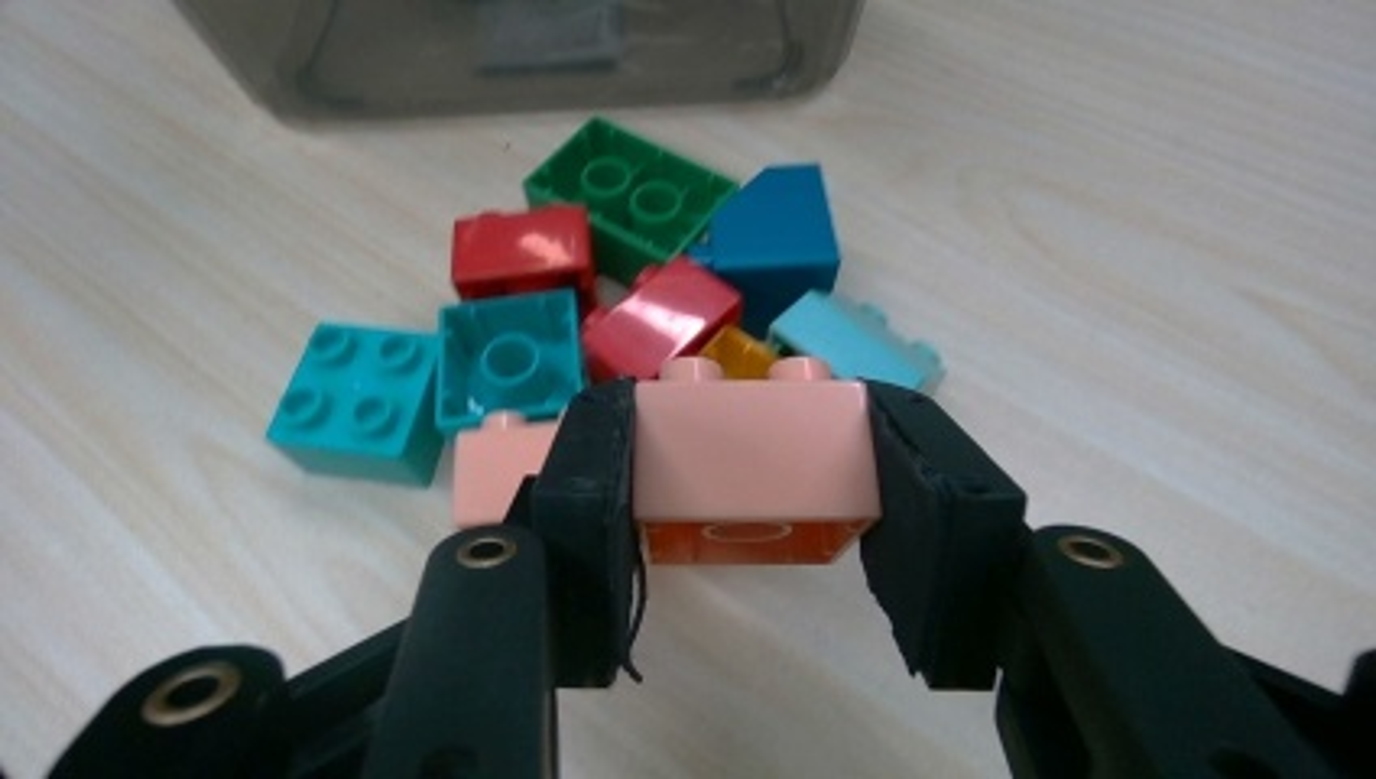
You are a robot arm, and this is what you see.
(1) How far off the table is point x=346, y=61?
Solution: About 2.5cm
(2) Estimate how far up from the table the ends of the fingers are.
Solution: About 5.4cm
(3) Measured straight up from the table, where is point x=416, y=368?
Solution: About 1.9cm
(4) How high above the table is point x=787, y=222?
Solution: About 3.2cm
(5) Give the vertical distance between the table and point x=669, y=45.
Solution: About 2.3cm
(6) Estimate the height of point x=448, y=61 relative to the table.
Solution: About 2.0cm
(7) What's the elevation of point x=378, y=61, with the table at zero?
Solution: About 2.4cm
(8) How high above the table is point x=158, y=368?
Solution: About 0.0cm
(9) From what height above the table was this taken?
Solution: About 15.6cm
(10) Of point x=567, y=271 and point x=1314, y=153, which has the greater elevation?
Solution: Point x=567, y=271
